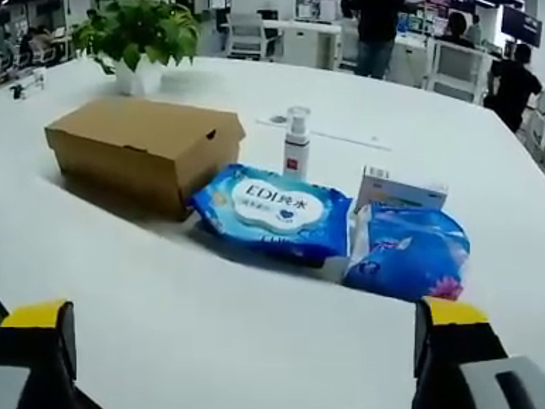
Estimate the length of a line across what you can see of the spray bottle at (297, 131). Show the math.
True size ≈ 9.1 cm
Endpoints: (294, 175), (299, 106)
Size in pixels = sqrt((299 - 294)^2 + (175 - 106)^2) = 69 px
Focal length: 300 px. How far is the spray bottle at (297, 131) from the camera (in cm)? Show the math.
Depth = focal length * true size / size in pixels = 300 * 9.1 / 69 = 39.6 cm
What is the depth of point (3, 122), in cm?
74.5
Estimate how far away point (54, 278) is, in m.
0.28
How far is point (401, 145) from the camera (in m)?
0.55
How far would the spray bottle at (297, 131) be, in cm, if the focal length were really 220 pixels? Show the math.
Depth = focal length * true size / size in pixels = 220 * 9.1 / 69 = 29.0 cm
